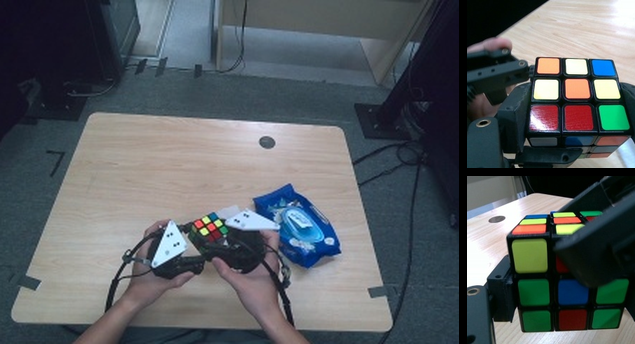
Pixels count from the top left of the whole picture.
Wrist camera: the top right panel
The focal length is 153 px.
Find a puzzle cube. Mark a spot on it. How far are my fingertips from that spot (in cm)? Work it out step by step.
Where the fingertips would meet: at (574, 92), depth ≈ 11.2 cm
Puzzle cube: at (577, 94), depth ≈ 8.7 cm
Ahead = object depth − fingertip depth = 8.7 − 11.2 = -2.5 cm
Right of the fingertips ≈ 0.0 cm
Down from the fingertips ≈ 0.0 cm
Straight-line distance = √(ahead² + right² + down²) = √((-2.5)² + 0.0² + 0.0²) = 2.5 cm
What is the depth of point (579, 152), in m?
0.09
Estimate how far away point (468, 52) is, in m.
0.13
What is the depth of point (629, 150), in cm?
18.5
